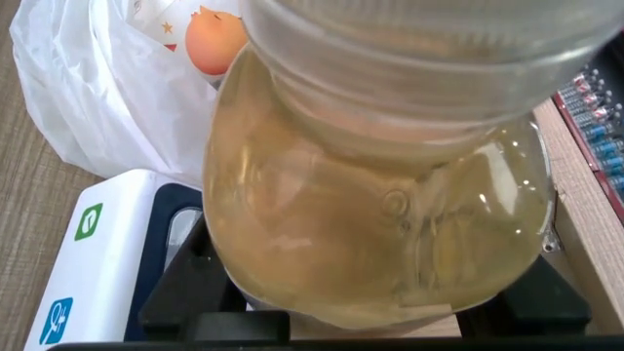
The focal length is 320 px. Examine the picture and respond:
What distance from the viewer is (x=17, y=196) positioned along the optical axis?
164mm

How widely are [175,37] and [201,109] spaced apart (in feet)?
0.15

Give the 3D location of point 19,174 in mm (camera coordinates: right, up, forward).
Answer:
(-156, 0, 169)

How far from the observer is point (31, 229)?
16.5 centimetres

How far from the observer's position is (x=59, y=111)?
0.581 feet

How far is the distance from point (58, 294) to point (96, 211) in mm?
42

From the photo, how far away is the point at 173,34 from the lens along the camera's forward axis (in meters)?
0.18

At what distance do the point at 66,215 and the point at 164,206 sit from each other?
0.06 metres

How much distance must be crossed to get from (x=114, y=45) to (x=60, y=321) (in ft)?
0.45

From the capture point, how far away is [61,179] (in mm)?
184

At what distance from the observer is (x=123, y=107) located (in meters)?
0.16

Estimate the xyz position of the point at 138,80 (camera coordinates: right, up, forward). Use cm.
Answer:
(-8.8, 4.8, 16.2)

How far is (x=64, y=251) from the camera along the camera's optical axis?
0.533ft

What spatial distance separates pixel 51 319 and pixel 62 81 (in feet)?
0.41

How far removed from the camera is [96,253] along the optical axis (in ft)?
0.49

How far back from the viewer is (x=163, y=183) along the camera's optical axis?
0.565 ft

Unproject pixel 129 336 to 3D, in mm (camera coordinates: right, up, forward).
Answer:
(-78, -70, 134)
